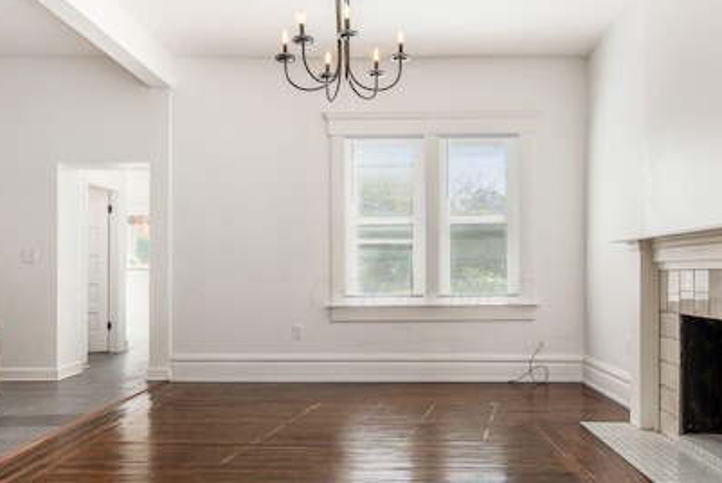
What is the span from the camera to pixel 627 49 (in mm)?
5007

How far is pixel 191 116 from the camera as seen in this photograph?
6.44 metres

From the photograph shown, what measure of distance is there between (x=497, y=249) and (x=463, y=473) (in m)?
3.25

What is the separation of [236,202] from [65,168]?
5.37 feet

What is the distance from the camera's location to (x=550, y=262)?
19.8ft

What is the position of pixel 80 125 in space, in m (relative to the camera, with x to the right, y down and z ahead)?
(-2.55, -1.04, 6.49)

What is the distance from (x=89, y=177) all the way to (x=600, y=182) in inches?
230

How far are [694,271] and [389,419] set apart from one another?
216 cm

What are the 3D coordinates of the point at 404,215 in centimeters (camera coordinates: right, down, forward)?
(41, -24, 628)

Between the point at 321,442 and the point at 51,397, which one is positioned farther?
the point at 51,397

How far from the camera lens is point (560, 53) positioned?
19.9 feet

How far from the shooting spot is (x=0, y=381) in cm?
632

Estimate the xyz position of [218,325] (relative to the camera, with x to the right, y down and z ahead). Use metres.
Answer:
(-1.30, 0.78, 6.28)

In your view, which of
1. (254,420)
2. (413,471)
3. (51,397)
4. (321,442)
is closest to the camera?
(413,471)

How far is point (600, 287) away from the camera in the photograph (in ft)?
18.1

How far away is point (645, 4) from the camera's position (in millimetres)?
4468

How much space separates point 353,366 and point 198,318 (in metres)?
1.49

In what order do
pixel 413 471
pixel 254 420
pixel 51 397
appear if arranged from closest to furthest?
pixel 413 471
pixel 254 420
pixel 51 397

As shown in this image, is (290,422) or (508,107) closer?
(290,422)

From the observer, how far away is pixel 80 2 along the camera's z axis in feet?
15.1

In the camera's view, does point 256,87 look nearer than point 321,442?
No

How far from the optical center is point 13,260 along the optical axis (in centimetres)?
651

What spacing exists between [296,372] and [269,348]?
1.09ft
